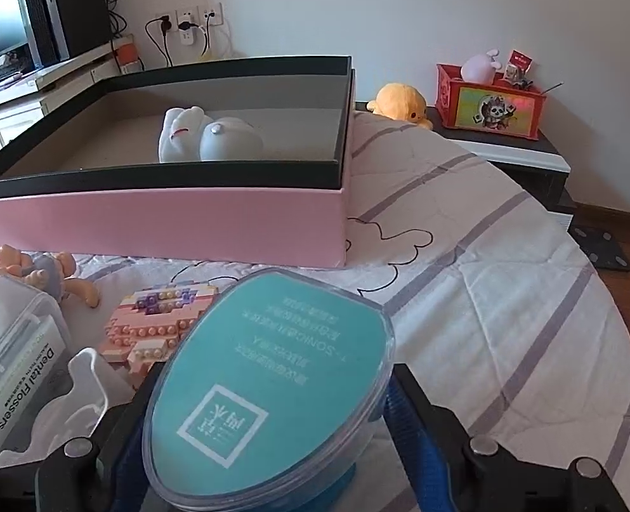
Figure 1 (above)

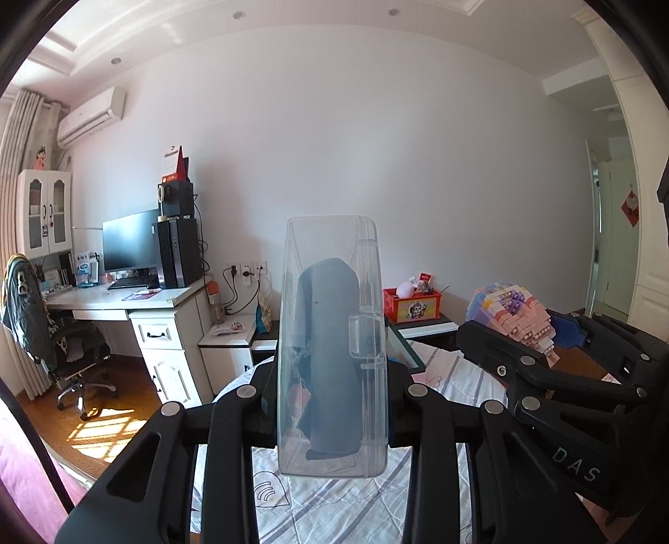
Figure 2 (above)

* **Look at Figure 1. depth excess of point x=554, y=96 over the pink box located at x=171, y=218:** 96.9 cm
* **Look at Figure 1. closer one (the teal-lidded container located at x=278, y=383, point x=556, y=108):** The teal-lidded container located at x=278, y=383
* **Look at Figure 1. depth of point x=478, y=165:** 28.3 cm
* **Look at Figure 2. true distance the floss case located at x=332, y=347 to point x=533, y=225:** 243.6 cm
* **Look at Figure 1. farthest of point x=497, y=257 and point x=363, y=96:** Point x=363, y=96
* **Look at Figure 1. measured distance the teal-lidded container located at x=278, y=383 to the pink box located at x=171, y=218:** 13.7 cm
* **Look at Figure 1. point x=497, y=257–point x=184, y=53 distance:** 138.0 cm
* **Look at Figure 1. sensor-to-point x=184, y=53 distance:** 122.5 cm
